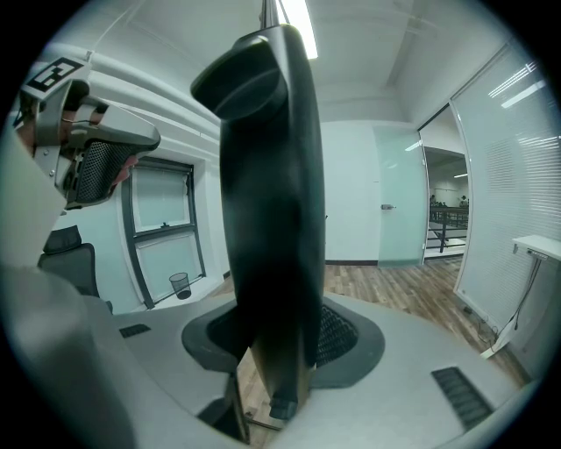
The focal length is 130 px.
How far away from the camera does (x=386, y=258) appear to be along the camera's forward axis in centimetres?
192.6

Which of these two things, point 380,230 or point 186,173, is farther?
point 380,230

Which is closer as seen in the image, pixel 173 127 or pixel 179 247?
pixel 173 127

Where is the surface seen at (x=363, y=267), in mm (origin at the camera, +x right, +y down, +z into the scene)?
(1404, 751, 2020)

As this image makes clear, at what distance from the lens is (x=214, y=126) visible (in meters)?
1.298

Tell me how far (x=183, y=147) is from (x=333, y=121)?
2382 millimetres

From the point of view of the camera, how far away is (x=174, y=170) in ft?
4.795

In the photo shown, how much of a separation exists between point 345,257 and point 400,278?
0.957m

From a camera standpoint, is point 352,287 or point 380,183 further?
point 380,183

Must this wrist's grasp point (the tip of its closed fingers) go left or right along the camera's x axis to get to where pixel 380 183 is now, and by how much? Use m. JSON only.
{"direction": "right", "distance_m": 1.611}

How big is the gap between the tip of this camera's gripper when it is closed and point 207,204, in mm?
1899

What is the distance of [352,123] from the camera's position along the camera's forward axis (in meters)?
1.798

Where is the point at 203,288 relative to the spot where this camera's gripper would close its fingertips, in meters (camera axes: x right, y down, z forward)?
(-1.092, 0.855, 1.492)

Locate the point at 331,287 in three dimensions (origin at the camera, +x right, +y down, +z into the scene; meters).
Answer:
(0.671, 0.847, 1.629)

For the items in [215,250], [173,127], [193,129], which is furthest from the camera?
[215,250]

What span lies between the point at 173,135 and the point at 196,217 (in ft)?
3.785

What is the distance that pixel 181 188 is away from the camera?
1.616 metres

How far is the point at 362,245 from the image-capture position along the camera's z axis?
206.4 cm

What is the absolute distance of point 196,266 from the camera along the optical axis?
1.858 meters

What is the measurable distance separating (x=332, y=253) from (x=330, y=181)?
4.188 ft

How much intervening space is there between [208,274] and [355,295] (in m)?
2.144

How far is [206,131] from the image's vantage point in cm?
127.9

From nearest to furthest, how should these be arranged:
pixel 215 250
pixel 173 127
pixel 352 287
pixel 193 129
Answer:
pixel 173 127 < pixel 193 129 < pixel 352 287 < pixel 215 250

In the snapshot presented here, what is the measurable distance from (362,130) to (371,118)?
0.309 m

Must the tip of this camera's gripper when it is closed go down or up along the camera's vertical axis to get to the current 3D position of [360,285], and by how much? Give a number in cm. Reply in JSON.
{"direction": "down", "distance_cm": 77.9}

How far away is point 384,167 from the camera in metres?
1.746

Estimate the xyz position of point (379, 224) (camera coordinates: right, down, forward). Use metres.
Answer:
(1.625, 0.008, 1.907)
